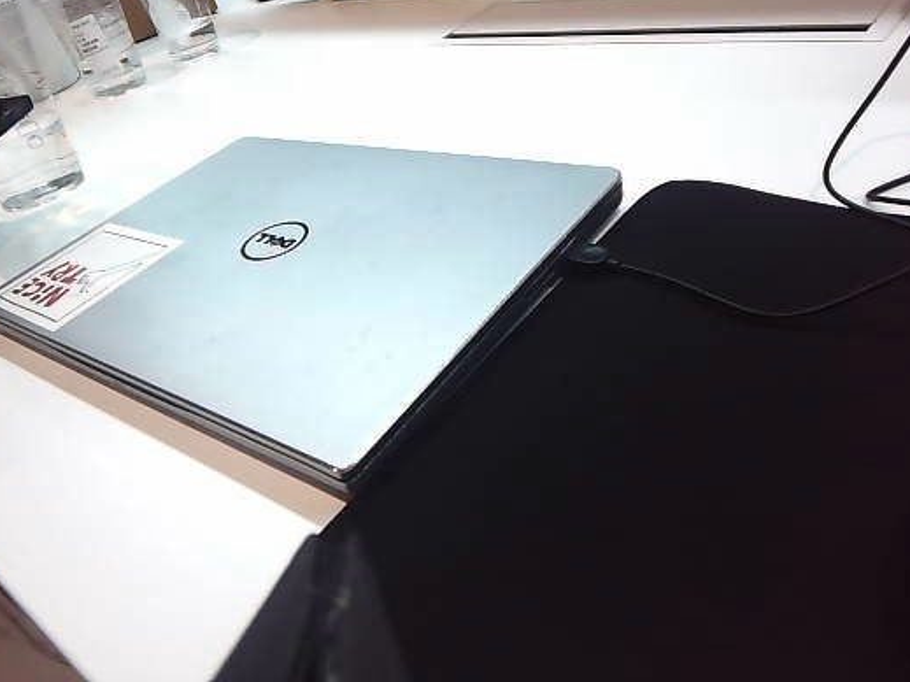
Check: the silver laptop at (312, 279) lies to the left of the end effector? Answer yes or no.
Yes.
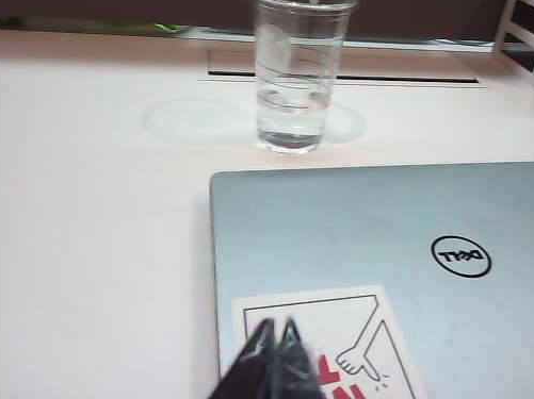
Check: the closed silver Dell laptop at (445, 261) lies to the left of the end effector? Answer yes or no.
No.
